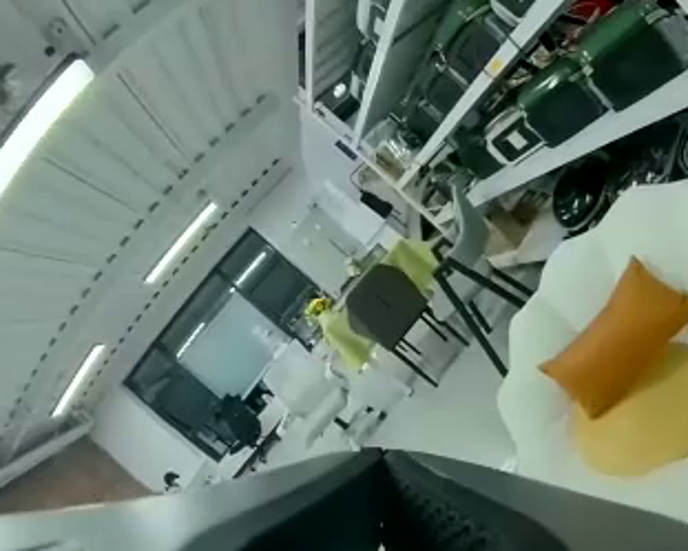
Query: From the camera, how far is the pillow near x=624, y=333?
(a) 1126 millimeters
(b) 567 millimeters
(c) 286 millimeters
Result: b
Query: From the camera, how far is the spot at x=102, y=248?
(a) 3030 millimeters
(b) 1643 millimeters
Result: a
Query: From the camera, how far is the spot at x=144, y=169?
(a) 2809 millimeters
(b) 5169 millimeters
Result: a
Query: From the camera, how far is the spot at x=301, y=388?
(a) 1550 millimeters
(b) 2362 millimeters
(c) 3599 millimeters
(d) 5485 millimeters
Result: b
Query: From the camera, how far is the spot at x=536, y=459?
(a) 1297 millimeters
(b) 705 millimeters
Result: b
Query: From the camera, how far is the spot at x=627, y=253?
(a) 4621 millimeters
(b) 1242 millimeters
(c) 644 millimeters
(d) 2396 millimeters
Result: c
